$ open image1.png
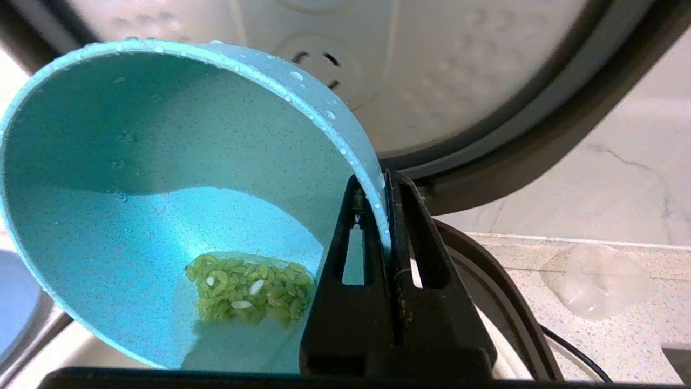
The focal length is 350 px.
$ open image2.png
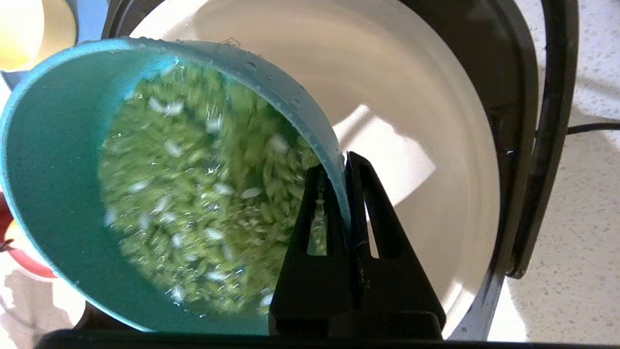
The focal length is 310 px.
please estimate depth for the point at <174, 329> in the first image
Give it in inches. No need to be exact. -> Maybe 6 inches.
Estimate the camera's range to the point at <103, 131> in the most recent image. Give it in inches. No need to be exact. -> It's 6 inches away.
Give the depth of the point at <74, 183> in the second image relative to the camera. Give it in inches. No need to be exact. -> I'd estimate 6 inches.
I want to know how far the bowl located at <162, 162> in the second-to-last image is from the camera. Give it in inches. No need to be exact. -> Roughly 6 inches.
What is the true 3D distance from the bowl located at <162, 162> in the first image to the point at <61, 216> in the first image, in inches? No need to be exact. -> ~2 inches
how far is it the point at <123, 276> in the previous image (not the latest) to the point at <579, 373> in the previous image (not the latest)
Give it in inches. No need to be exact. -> That's roughly 16 inches.
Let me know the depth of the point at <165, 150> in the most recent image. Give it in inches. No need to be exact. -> The camera is 6 inches from the point at <165, 150> in the most recent image.
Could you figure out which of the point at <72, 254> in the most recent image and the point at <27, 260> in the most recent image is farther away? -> The point at <27, 260> in the most recent image is deeper.
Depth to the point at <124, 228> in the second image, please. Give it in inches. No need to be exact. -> Looks like 7 inches.
